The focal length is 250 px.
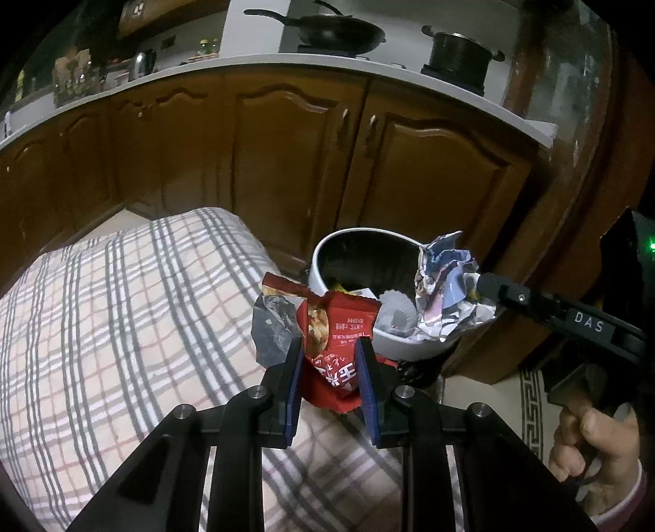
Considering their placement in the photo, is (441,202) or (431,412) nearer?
(431,412)

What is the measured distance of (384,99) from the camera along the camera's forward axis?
499 mm

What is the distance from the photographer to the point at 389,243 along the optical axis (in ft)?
1.170

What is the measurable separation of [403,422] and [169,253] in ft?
1.018

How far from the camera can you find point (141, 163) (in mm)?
846

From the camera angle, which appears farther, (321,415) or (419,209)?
(419,209)

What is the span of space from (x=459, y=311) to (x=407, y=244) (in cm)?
22.0

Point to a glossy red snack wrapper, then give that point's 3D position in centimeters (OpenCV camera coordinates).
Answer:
(334, 348), at (0.2, 3.0, 11.2)

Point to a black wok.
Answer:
[339, 29]

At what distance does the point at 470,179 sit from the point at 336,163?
1.196ft

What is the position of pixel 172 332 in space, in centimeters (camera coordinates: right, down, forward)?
(-15.1, 5.0, 20.7)

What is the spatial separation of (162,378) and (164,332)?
0.165ft

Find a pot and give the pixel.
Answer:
[460,51]

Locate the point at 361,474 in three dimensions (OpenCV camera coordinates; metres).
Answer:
(0.022, 0.139, 0.143)

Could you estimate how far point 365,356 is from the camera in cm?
10.3

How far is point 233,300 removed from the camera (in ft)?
0.795

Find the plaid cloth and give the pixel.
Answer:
(122, 307)

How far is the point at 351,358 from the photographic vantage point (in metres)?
0.114

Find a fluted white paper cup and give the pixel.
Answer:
(392,307)

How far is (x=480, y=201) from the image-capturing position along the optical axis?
58.9 cm

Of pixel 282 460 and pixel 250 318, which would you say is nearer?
pixel 282 460

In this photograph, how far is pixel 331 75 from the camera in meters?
0.484
